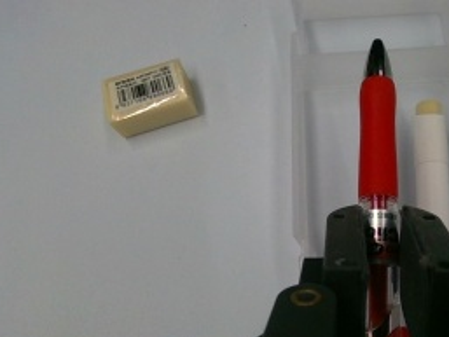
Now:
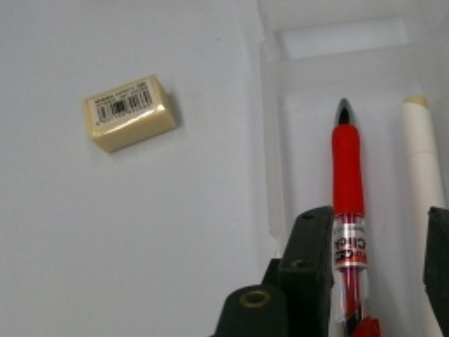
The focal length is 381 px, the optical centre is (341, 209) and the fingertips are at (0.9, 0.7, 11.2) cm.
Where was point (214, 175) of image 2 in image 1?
[235, 169]
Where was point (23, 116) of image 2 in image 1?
[39, 94]
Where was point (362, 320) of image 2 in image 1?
[391, 329]
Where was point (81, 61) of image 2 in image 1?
[101, 40]
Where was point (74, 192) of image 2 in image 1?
[89, 178]
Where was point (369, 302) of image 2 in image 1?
[398, 311]
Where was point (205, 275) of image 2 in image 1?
[222, 277]
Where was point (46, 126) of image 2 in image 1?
[62, 106]
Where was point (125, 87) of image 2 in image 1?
[147, 70]
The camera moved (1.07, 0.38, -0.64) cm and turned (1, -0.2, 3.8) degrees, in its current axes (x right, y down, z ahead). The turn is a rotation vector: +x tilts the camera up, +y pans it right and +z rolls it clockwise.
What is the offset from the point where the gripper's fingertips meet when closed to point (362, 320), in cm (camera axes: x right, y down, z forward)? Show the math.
Same point in image 1: (391, 329)
Lens distortion: small
With the camera's turn undone = (391, 329) rotated by (-1, 0.2, -3.8) degrees = (401, 333)
Disparity in x = 401 - 362 = 39 px
Pixels from centre = 401 - 341 = 60 px
Depth = (focal length * move right - pixels from centre * move ahead) / disparity = (381 * 1.07 - 60 * (-0.64)) / 39 = (407.67 - (-38.4)) / 39 = 446.07 / 39 = 11.4 cm
Right of the camera = (x - centre x) * depth / focal length = (362 - 341) * 11.4 / 381 = 0.6 cm
Down from the camera = (y - centre y) * depth / focal length = (320 - 209) * 11.4 / 381 = 3.3 cm
From the fingertips = (right, down, depth) - fingertips = (0.6, 3.3, 11.4) - (0.9, 0.7, 11.2) = (-0.3, 2.6, 0.2) cm
If I closed now, would that point be between the fingertips? no
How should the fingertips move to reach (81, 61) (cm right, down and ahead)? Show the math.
Same point in image 1: (101, 40)
Lens distortion: small, but the parallax is too slight for a reliable depth
Depth ≈ 18.7 cm
Right of the camera = (x - centre x) * depth / focal length = (81 - 341) * 18.7 / 381 = -12.8 cm
Down from the camera = (y - centre y) * depth / focal length = (61 - 209) * 18.7 / 381 = -7.3 cm
From the fingertips = (right, down, depth) - fingertips = (-12.8, -7.3, 18.7) - (0.9, 0.7, 11.2) = (-13.7, -8.0, 7.5) cm
If I closed now, would that point be between the fingertips? no
